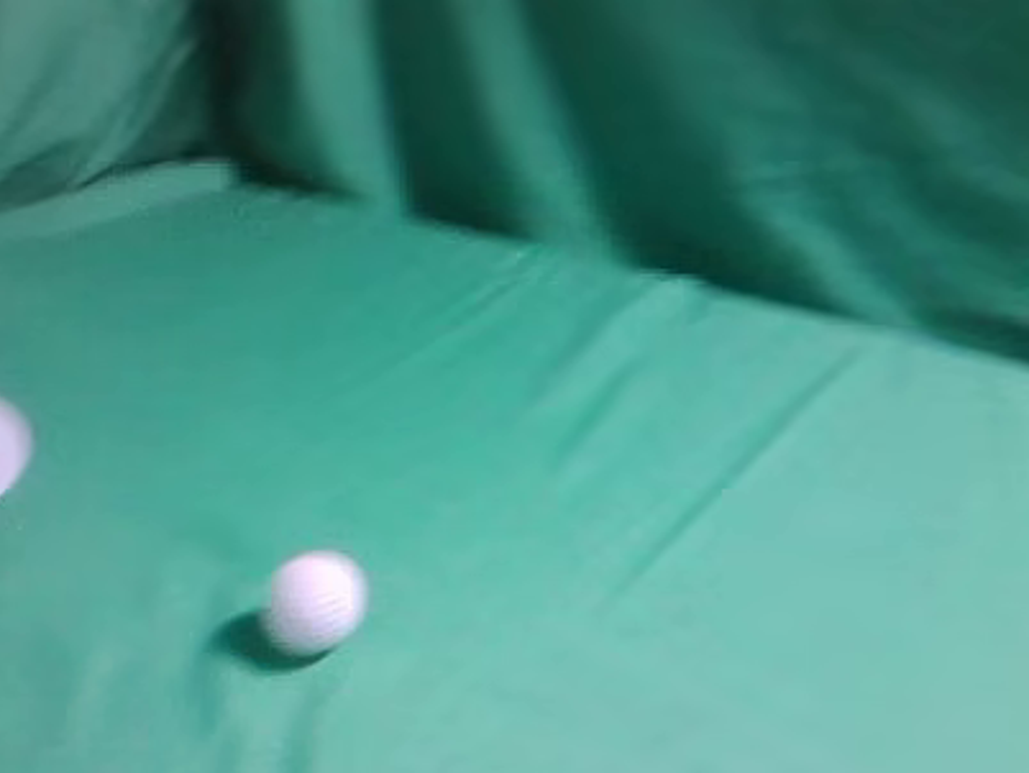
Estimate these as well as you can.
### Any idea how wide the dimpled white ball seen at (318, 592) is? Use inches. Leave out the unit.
1.6

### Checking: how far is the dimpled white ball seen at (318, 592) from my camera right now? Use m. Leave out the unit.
0.500

